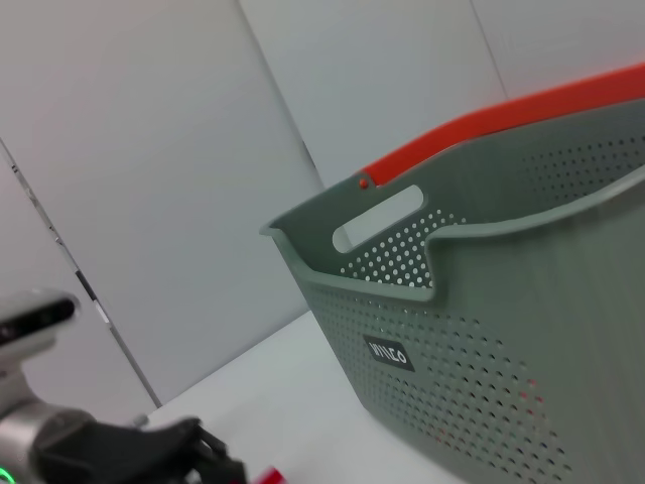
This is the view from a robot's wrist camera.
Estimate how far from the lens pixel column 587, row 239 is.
9.5 in
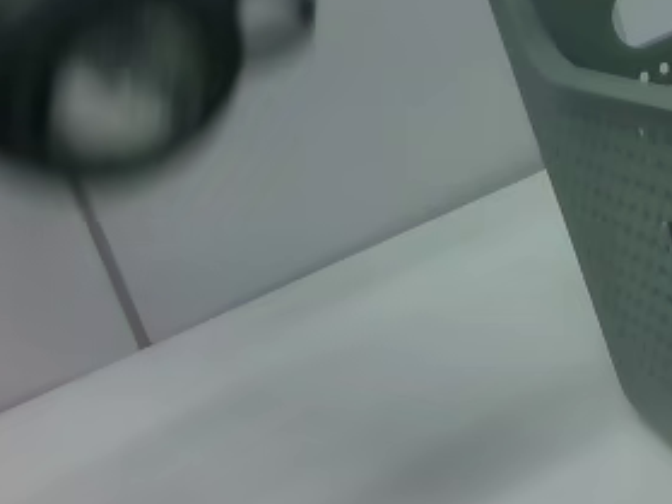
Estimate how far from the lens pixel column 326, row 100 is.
36.4 in
